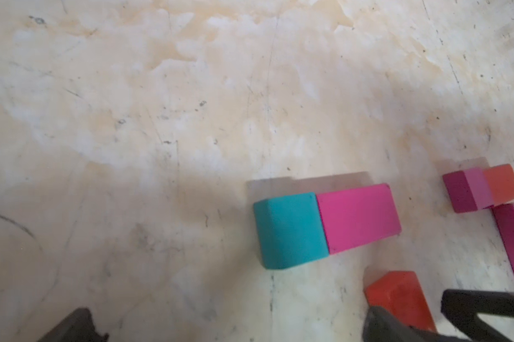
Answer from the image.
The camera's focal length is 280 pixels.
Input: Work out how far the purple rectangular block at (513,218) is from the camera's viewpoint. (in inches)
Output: 9.3 inches
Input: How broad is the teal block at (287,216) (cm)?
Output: 3.2 centimetres
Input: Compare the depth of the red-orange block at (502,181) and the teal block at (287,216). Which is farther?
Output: the red-orange block
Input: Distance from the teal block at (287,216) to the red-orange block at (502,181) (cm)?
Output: 23.3 centimetres
